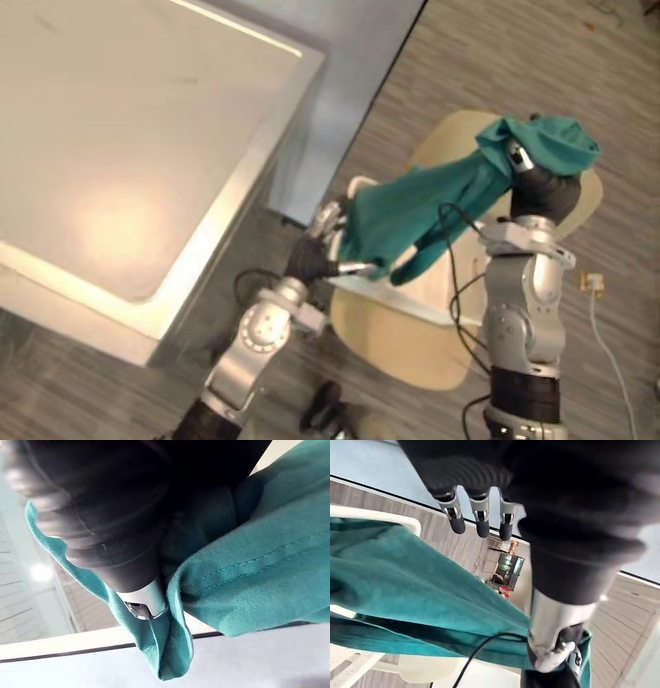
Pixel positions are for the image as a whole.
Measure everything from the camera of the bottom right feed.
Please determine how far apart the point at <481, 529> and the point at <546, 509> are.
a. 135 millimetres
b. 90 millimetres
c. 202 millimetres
a.
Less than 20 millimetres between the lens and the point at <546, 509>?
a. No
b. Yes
a.
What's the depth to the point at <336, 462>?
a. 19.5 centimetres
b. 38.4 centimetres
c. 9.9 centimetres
b.
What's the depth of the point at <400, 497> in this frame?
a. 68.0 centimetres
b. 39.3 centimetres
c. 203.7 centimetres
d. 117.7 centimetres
b.
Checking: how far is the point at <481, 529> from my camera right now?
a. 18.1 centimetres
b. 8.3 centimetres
a.
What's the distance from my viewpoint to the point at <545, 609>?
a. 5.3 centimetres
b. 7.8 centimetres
b.
